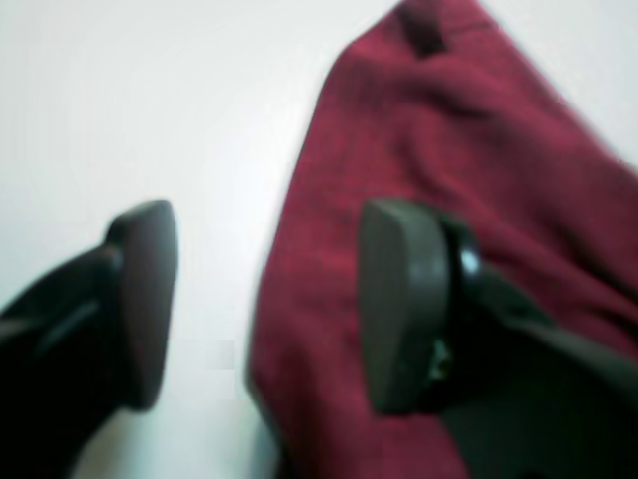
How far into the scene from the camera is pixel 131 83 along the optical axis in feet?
0.632

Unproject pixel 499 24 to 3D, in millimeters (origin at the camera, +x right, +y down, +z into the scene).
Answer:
(71, -85, 211)

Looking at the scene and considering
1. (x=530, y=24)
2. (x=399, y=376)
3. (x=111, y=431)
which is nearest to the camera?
(x=399, y=376)

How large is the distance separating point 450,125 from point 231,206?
0.088 meters

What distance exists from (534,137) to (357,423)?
0.404 feet

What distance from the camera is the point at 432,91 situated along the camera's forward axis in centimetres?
19.8

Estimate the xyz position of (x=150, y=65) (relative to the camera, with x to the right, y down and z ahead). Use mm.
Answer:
(-66, -68, 195)

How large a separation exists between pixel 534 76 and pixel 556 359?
164 millimetres

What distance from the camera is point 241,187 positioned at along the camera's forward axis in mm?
184

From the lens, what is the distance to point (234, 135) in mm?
190

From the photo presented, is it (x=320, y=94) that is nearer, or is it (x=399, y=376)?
(x=399, y=376)

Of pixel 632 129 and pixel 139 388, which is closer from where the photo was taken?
pixel 139 388

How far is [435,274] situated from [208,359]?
0.106m

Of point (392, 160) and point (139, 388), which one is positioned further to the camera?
point (392, 160)

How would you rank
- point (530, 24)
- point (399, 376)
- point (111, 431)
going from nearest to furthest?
point (399, 376)
point (111, 431)
point (530, 24)

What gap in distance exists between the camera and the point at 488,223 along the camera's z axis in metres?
0.187

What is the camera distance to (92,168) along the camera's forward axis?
7.15 inches

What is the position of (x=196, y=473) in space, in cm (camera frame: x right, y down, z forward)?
(-3.9, 7.5, 15.5)

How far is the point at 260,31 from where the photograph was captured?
0.203m

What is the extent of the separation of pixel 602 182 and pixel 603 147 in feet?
0.045

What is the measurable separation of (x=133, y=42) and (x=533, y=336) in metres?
0.187

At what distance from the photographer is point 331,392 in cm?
16.3

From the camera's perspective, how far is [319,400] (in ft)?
0.528
